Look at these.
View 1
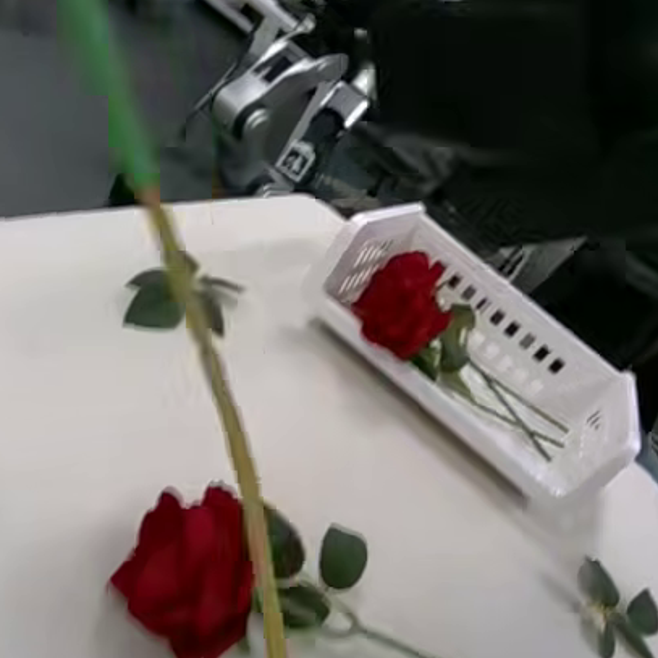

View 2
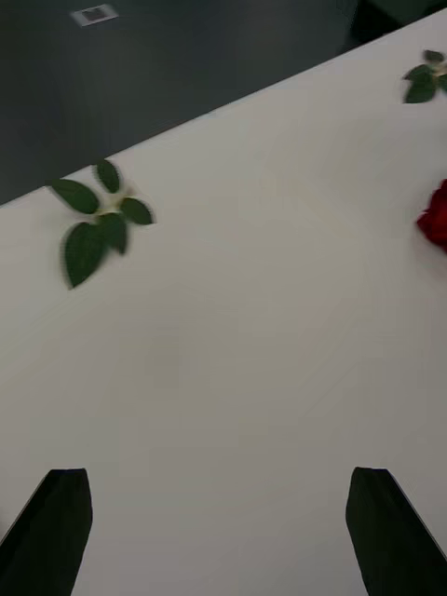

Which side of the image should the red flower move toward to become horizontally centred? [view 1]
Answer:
right
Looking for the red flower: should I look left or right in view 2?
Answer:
right
